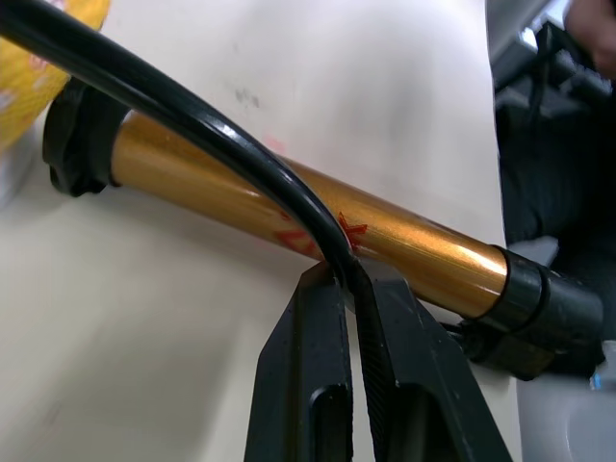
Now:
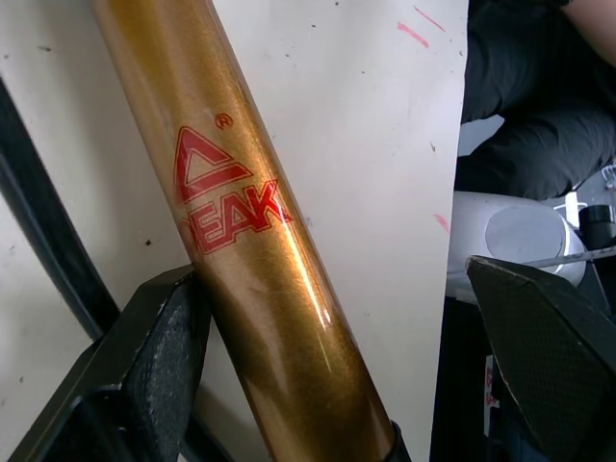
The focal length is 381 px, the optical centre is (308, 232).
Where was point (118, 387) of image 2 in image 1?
on the gripper
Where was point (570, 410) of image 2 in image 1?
on the gripper
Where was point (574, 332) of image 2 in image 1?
on the gripper
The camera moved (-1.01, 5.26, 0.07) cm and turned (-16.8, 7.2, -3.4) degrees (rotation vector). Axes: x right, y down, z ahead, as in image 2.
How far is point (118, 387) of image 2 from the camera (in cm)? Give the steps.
Match in image 1: it moves with the camera, so can't triangulate
Depth by eye ≈ 5.4 cm
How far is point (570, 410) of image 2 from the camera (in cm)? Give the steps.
Match in image 1: it moves with the camera, so can't triangulate
Depth by eye ≈ 6.3 cm
